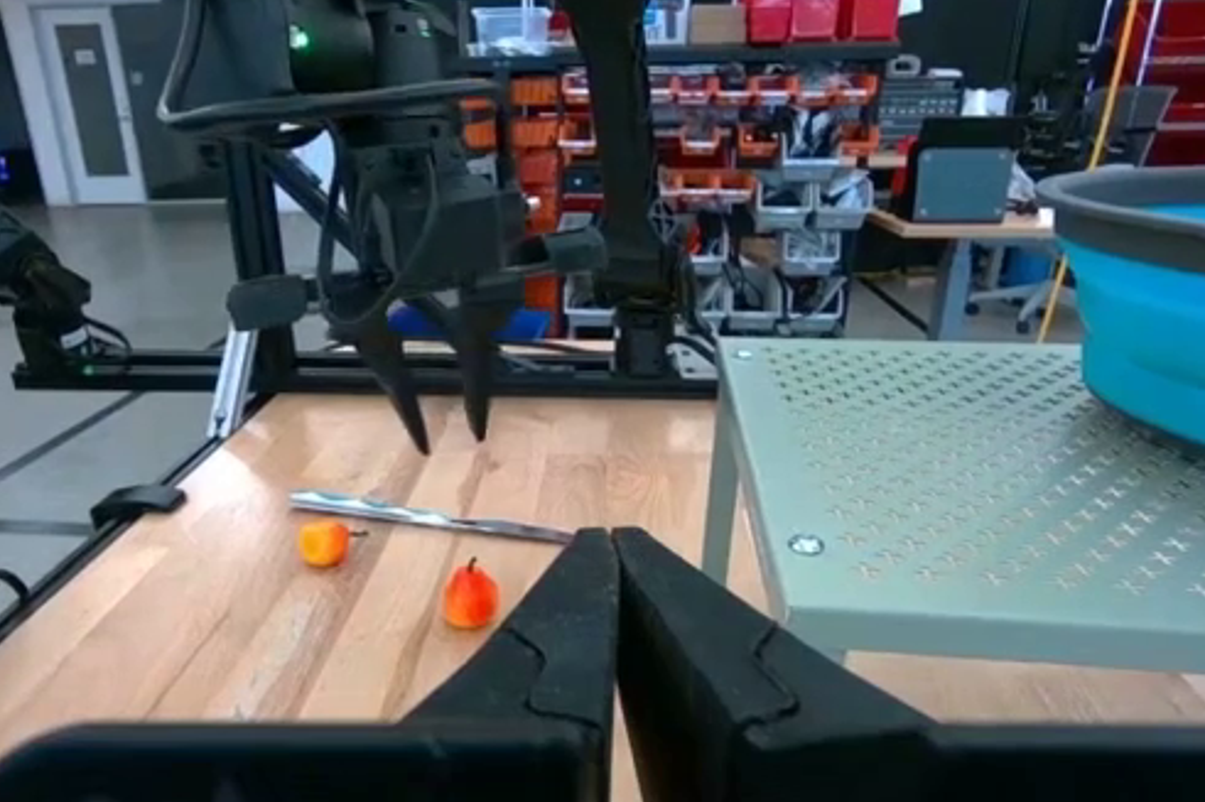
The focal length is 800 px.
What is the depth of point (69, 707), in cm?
38.0
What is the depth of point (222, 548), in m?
0.515
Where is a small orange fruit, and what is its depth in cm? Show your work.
Position in the image: (472, 589)
Edge pixels: (471, 560), (471, 629)
Size in pixels = 629 − 560 = 69 px
True size ≈ 3.6 cm
Depth = focal length × true size ÷ size in pixels = 800 × 3.6 ÷ 69 = 41.7 cm
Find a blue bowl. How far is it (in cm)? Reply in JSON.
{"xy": [1193, 275], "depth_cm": 22.2}
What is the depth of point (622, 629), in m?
0.084
